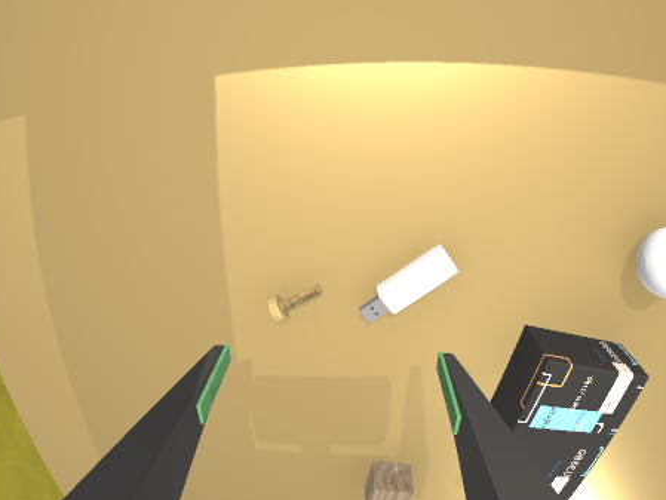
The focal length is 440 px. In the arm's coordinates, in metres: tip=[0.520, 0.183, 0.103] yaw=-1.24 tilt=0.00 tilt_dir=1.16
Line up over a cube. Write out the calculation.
Cube: pixel (389, 488)
Going straight down, the gripper lands at: (338, 297)
Offset right in the image ~ 0.031 m
Offset up in the image ~ -0.112 m
Image right, in the arm's axes = (cos(yaw), sin(yaw)) = (cos(-1.24), sin(-1.24)) = (0.325, -0.946)
Image up, in the arm's axes = (-sin(yaw), cos(yaw)) = (0.946, 0.325)
Move = offset right * image right + offset up * image up = 0.031 * (0.325, -0.946) + (-0.112) * (0.946, 0.325) = (-0.096, -0.066) m
Target = tip + move = (0.520, 0.183) + (-0.096, -0.066) = (0.424, 0.117) m
Length of the move = sqrt((-0.096)**2 + (-0.066)**2) = 0.116 m
Lined up before moving (within 0.02 m)? 0.116 >= 0.02, so no
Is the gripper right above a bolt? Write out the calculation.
Bolt: pixel (289, 303)
Going straight down, the gripper lands at: (338, 297)
Offset right in the image ~ -0.022 m
Offset up in the image ~ -0.001 m
Image right, in the arm's axes = (cos(yaw), sin(yaw)) = (cos(-1.24), sin(-1.24)) = (0.325, -0.946)
Image up, in the arm's axes = (-sin(yaw), cos(yaw)) = (0.946, 0.325)
Move = offset right * image right + offset up * image up = -0.022 * (0.325, -0.946) + (-0.001) * (0.946, 0.325) = (-0.008, 0.020) m
Target = tip + move = (0.520, 0.183) + (-0.008, 0.020) = (0.512, 0.203) m
Length of the move = sqrt((-0.008)**2 + 0.020**2) = 0.022 m
Lined up (within 0.02 m)? 0.022 >= 0.02, so no
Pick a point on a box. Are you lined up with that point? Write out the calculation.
Box: pixel (567, 401)
Going straight down, the gripper lands at: (338, 297)
Offset right in the image ~ 0.113 m
Offset up in the image ~ -0.037 m
Image right, in the arm's axes = (cos(yaw), sin(yaw)) = (cos(-1.24), sin(-1.24)) = (0.325, -0.946)
Image up, in the arm's axes = (-sin(yaw), cos(yaw)) = (0.946, 0.325)
Move = offset right * image right + offset up * image up = 0.113 * (0.325, -0.946) + (-0.037) * (0.946, 0.325) = (0.002, -0.119) m
Target = tip + move = (0.520, 0.183) + (0.002, -0.119) = (0.522, 0.064) m
Length of the move = sqrt(0.002**2 + (-0.119)**2) = 0.119 m
Lined up (within 0.02 m)? 0.119 >= 0.02, so no
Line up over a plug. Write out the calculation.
Plug: pixel (410, 284)
Going straight down, the gripper lands at: (338, 297)
Offset right in the image ~ 0.032 m
Offset up in the image ~ 0.013 m
Image right, in the arm's axes = (cos(yaw), sin(yaw)) = (cos(-1.24), sin(-1.24)) = (0.325, -0.946)
Image up, in the arm's axes = (-sin(yaw), cos(yaw)) = (0.946, 0.325)
Move = offset right * image right + offset up * image up = 0.032 * (0.325, -0.946) + 0.013 * (0.946, 0.325) = (0.023, -0.026) m
Target = tip + move = (0.520, 0.183) + (0.023, -0.026) = (0.543, 0.157) m
Length of the move = sqrt(0.023**2 + (-0.026)**2) = 0.035 m
Lined up before moving (within 0.02 m)? 0.035 >= 0.02, so no
